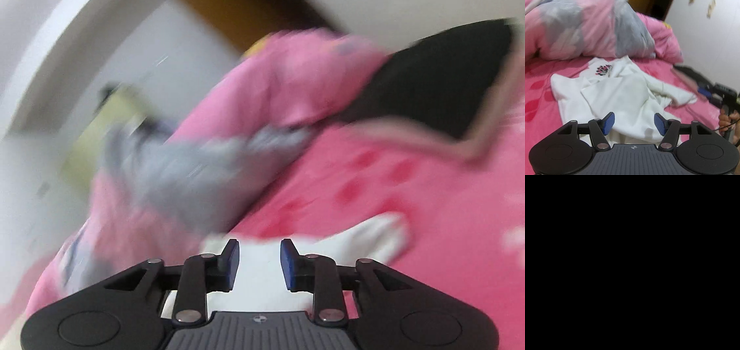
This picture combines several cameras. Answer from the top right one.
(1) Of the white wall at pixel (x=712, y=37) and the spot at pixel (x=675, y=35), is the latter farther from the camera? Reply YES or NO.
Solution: YES
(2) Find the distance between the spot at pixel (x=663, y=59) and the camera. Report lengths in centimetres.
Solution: 75.1 centimetres
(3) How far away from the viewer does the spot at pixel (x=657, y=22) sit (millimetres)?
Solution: 612 millimetres
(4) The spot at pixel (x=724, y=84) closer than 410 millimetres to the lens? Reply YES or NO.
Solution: NO
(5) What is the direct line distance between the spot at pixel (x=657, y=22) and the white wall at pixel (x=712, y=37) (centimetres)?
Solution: 101.1 centimetres
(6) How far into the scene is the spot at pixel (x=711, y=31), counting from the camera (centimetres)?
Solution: 101.1 centimetres
